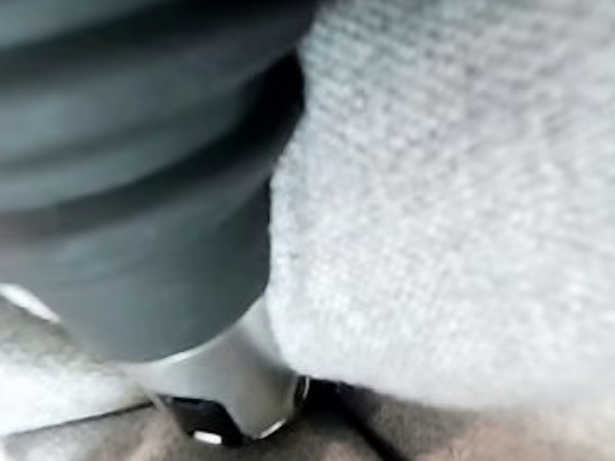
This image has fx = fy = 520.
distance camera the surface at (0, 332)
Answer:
8.6cm
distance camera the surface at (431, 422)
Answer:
6.6cm
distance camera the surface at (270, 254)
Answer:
6.1cm
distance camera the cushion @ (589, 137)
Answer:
3.9cm
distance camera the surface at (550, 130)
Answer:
4.1cm
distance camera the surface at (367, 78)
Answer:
4.9cm
